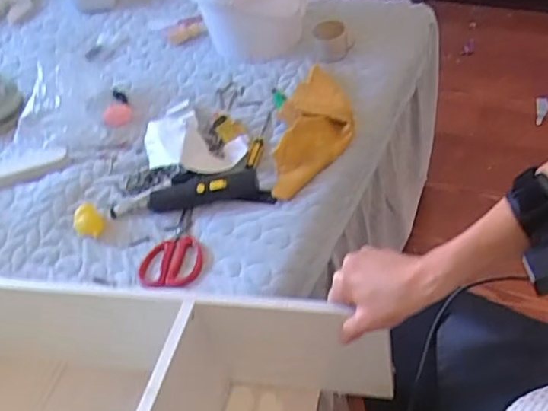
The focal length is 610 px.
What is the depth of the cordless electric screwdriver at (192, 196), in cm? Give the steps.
Opposite edges: (110, 208), (271, 192)
Physical span across the view ~ 23.3 cm
Span in pixels = sqrt((271 - 110)**2 + (208 - 192)**2) = 162 px
Distance from the camera = focal length * physical span / span in pixels = 610 * 23.3 / 162 = 87.7 cm
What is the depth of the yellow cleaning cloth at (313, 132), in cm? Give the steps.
Opposite edges: (350, 101), (272, 194)
Physical span across the view ~ 18.9 cm
Span in pixels = sqrt((350 - 272)**2 + (194 - 101)**2) = 121 px
Distance from the camera = focal length * physical span / span in pixels = 610 * 18.9 / 121 = 95.3 cm
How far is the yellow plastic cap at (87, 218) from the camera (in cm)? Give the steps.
Opposite edges: (89, 202), (89, 237)
Physical span across the view ~ 5.0 cm
Span in pixels = 237 - 202 = 35 px
Distance from the camera = focal length * physical span / span in pixels = 610 * 5.0 / 35 = 87.1 cm
